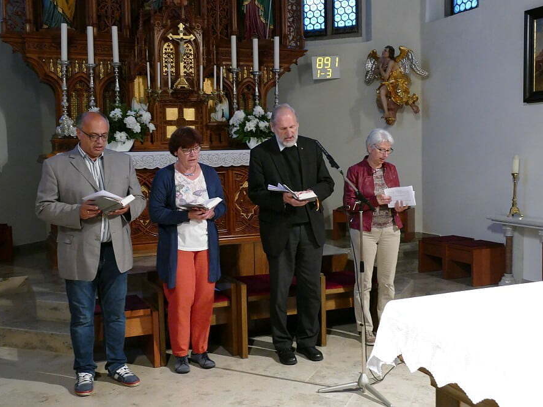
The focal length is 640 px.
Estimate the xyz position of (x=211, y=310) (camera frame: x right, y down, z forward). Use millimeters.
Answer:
(-416, 743, 4469)

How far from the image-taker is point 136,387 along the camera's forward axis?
4.14 metres

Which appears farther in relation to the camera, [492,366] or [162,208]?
[162,208]

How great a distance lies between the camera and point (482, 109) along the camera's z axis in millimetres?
7329

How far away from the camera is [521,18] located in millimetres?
6688

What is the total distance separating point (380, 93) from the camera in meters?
8.19

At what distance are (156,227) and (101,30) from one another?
8.05ft

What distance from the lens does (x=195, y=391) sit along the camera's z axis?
4.04m

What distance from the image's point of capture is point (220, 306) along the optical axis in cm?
481

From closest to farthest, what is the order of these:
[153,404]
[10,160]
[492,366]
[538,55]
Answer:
[492,366], [153,404], [538,55], [10,160]

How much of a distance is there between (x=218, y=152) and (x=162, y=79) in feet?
3.81

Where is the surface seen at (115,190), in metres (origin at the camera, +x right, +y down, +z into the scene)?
(-0.99, -0.08, 4.06)

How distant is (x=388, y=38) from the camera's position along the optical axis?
330 inches

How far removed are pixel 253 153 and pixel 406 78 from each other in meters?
4.28

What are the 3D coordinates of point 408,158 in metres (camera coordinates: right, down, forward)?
(1.81, -0.59, 8.51)

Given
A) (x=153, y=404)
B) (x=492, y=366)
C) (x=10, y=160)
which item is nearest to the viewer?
(x=492, y=366)

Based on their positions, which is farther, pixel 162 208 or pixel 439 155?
pixel 439 155

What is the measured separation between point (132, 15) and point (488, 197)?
15.3 feet

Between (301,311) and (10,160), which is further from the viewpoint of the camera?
(10,160)

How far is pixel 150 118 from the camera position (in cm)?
687

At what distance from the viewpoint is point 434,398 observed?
3889mm

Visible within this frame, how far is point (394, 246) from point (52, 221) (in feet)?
8.08

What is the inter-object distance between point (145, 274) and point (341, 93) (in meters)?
4.15
